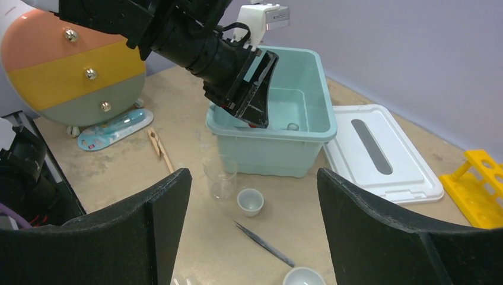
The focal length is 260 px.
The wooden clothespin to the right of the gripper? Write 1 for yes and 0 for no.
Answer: 0
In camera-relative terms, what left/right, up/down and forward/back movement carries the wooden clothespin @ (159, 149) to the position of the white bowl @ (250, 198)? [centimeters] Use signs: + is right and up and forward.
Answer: (19.4, -8.5, -8.7)
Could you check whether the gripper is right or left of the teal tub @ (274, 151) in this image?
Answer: left
